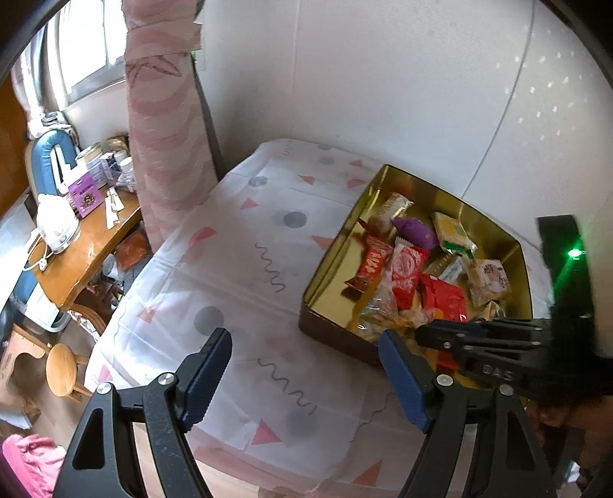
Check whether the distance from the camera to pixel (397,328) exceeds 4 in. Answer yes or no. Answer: yes
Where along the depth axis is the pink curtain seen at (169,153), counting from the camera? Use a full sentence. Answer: The distance from the camera to the pink curtain seen at (169,153) comes out to 11.7 in.
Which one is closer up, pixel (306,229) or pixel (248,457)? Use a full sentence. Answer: Of pixel (306,229) and pixel (248,457), the shallower in depth is pixel (248,457).
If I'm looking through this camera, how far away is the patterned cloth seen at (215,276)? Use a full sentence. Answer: The range from the camera to the patterned cloth seen at (215,276) is 9.9 in.
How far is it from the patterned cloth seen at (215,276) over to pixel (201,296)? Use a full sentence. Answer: The patterned cloth seen at (215,276) and pixel (201,296) are 1.1 in apart.
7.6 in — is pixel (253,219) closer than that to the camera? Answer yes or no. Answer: no
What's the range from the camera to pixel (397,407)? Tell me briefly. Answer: The z-distance from the camera to pixel (397,407) is 7.2 in.
